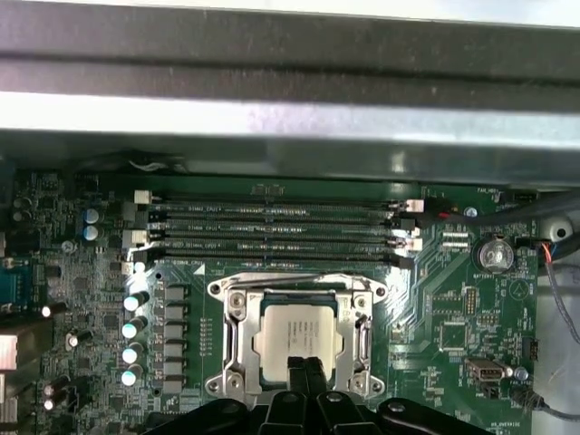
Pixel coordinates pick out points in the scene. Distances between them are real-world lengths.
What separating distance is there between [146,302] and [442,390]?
179 mm

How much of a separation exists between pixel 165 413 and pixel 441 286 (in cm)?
17.4

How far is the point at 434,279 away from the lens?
0.684ft

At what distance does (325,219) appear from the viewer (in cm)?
20.3

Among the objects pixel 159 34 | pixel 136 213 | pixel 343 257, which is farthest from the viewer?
pixel 343 257

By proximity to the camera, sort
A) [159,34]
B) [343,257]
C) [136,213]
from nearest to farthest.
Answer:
[159,34], [136,213], [343,257]

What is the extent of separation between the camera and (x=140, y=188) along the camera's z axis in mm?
199

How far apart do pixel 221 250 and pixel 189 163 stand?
0.051 metres

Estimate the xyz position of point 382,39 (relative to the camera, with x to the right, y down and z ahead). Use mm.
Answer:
(14, -28, 54)

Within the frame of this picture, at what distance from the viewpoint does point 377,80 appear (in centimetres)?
5.5

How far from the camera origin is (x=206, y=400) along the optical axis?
20.3 centimetres

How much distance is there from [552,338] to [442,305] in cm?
8.5

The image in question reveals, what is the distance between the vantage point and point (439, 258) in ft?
0.684

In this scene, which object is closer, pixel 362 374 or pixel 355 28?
pixel 355 28

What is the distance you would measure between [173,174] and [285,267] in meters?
0.082

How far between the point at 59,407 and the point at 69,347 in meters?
0.036

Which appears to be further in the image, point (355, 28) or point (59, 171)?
point (59, 171)

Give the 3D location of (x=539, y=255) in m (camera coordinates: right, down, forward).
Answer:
(0.152, 0.020, 0.216)

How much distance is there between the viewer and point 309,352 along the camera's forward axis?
7.72 inches

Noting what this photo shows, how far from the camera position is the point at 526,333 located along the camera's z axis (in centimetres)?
21.2

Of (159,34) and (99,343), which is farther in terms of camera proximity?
(99,343)

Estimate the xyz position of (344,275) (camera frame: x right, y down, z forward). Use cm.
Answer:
(3.1, 3.1, 20.3)

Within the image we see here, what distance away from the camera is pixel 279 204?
0.664 ft
